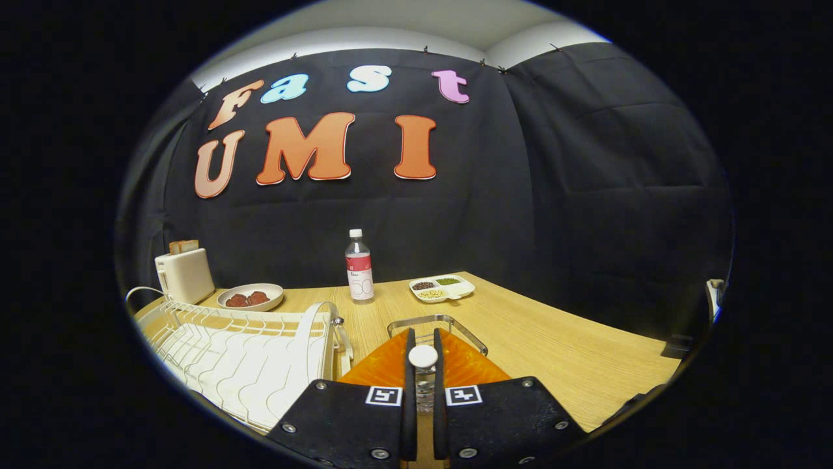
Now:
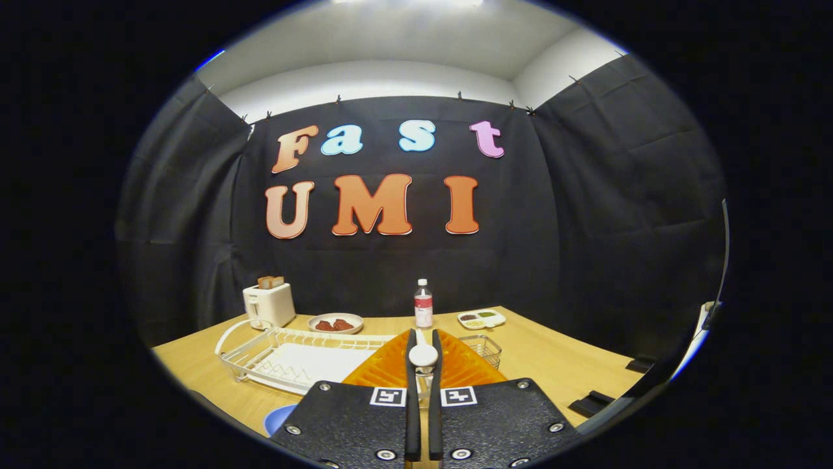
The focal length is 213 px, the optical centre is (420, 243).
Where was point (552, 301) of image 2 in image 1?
[525, 267]
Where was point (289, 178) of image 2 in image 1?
[223, 132]
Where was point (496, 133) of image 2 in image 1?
[461, 81]
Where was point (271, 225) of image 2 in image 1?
[197, 185]
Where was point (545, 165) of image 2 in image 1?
[515, 115]
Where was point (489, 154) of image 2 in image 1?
[452, 98]
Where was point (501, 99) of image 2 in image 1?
[471, 57]
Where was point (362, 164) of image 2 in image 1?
[301, 107]
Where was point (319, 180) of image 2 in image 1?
[251, 128]
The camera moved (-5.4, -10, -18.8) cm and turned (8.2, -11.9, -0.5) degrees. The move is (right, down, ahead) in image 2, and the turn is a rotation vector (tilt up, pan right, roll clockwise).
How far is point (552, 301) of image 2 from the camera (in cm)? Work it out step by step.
Same point in image 1: (525, 267)
Lens distortion: too large to triangulate
Depth ≈ 86.2 cm
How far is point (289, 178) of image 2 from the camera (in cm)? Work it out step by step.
Same point in image 1: (223, 132)
Lens distortion: too large to triangulate
Depth ≈ 87.6 cm
